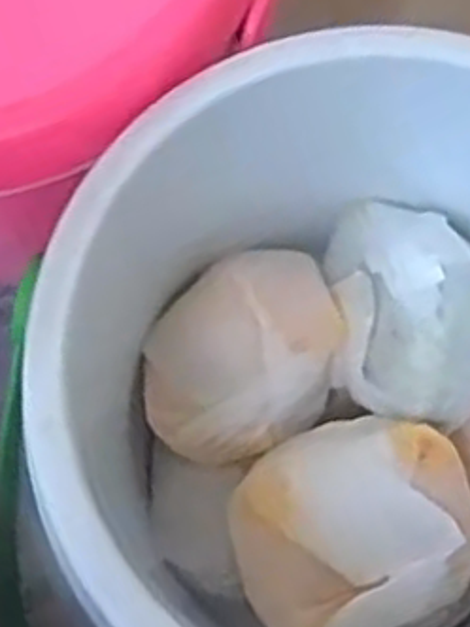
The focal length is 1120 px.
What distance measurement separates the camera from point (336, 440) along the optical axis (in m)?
0.42

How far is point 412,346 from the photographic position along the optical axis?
0.43 metres

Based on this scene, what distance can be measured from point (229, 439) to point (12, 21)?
18.6 cm

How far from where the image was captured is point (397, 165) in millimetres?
451

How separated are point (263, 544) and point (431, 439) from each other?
73 mm

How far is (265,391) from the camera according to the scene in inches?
17.00

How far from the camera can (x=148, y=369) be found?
17.67 inches

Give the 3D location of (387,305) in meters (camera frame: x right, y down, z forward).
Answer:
(0.058, -0.003, 0.426)

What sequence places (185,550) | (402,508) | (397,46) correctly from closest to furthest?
(397,46)
(402,508)
(185,550)

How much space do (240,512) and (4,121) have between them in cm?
16.9

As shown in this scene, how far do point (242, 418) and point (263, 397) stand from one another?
0.54 inches

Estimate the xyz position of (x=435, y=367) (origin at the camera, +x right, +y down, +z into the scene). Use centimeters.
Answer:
(7.6, 2.0, 42.6)

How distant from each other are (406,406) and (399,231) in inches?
2.65

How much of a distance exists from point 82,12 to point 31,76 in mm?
26

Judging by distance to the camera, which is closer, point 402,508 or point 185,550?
point 402,508

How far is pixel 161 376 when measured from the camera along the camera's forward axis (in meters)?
0.45

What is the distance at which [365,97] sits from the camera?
0.43 meters

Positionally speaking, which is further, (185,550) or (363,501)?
(185,550)

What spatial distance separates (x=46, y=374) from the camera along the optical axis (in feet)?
1.06

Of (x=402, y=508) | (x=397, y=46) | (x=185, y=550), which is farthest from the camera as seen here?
(x=185, y=550)

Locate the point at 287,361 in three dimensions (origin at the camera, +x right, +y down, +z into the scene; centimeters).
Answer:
(2.0, 1.8, 42.8)

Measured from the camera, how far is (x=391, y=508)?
416 mm
